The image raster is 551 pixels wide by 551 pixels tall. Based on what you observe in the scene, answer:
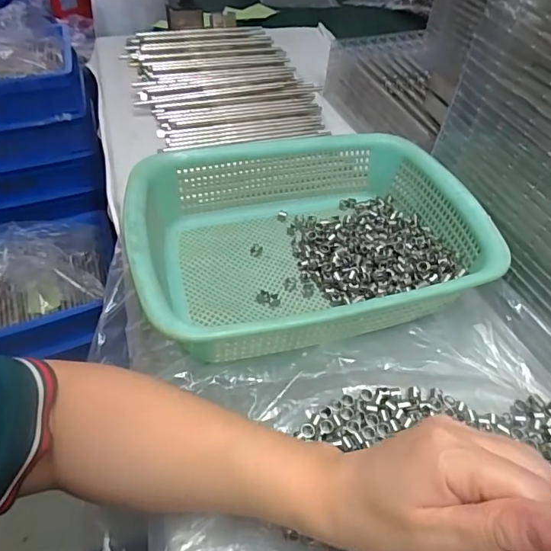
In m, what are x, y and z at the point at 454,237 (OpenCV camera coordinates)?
(0.171, -0.037, 0.419)

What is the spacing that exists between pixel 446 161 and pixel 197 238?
0.262 metres

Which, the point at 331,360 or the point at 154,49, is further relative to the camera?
the point at 154,49

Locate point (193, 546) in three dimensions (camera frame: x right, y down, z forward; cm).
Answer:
(-4.8, 16.2, 29.1)

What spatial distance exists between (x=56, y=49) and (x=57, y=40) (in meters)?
0.047

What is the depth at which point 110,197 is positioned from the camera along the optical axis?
1.690 feet

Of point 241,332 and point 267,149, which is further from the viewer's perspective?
point 267,149

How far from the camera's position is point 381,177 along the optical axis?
49.4 centimetres

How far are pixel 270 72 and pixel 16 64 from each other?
2.073ft

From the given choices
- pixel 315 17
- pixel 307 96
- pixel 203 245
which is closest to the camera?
pixel 203 245

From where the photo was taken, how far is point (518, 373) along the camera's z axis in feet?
1.202

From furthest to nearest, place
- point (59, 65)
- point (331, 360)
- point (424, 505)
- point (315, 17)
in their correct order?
point (59, 65) → point (315, 17) → point (331, 360) → point (424, 505)

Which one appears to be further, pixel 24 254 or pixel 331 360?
pixel 24 254

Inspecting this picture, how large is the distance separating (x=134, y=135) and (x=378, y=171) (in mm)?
333

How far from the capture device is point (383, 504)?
0.214 metres

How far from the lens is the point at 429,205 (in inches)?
17.77

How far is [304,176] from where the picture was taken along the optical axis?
0.480 metres

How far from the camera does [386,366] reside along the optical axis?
36.4 centimetres

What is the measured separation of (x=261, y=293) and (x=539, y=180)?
0.817ft

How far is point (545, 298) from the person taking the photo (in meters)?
0.363

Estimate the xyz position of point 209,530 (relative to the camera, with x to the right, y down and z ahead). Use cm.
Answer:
(-4.0, 15.6, 29.7)

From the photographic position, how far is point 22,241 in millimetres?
1028

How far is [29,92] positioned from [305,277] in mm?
896
